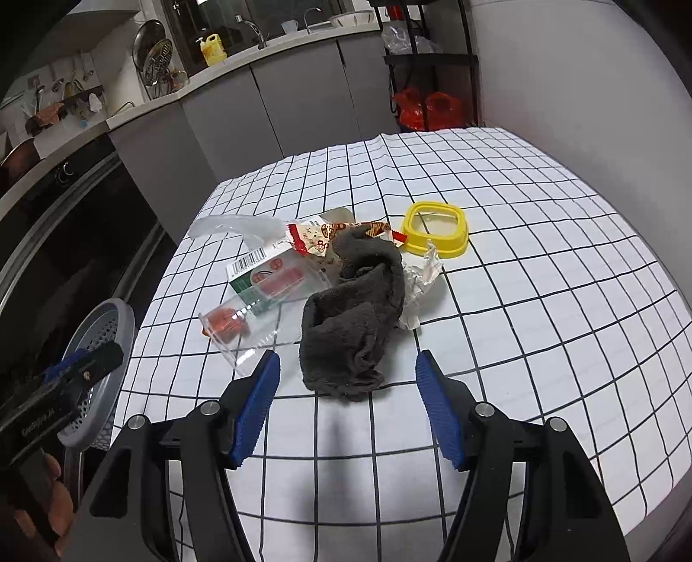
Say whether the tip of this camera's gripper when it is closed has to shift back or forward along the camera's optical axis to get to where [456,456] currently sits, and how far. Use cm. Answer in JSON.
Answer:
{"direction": "back", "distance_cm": 6.8}

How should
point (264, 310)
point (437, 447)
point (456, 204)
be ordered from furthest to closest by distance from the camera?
point (456, 204) > point (264, 310) > point (437, 447)

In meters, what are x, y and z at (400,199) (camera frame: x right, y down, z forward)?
(0.065, -0.117, 0.310)

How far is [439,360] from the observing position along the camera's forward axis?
0.17 metres

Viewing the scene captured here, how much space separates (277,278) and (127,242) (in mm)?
641

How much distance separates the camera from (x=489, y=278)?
208 millimetres

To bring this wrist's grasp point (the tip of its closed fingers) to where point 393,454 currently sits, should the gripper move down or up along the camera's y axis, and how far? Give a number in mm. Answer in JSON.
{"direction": "down", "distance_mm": 62}

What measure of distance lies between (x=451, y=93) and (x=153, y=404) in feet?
3.73

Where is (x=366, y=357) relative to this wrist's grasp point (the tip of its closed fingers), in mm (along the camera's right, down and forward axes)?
(10, -2, 17)

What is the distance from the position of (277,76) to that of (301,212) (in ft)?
2.86

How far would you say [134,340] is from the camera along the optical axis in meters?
0.27

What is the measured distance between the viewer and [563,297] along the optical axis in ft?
0.57

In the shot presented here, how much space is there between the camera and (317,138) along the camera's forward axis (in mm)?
986

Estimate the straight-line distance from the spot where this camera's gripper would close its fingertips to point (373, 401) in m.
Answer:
0.06

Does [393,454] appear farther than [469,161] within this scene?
No

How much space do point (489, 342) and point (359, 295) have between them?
0.11m

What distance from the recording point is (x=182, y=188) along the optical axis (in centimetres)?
80.7

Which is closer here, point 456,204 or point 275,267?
point 275,267

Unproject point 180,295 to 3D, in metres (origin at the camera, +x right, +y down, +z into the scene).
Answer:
(-0.218, 0.000, 0.299)

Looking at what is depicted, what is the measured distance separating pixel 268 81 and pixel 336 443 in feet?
3.80

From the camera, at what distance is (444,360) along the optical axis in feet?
0.57

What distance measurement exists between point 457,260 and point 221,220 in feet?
0.71

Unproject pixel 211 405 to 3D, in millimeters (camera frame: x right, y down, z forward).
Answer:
(-44, 36, 73)

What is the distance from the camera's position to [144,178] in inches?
23.62

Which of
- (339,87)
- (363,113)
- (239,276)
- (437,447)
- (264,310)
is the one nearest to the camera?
(437,447)

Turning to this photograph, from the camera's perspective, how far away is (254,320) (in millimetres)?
240

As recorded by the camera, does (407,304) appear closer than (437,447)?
No
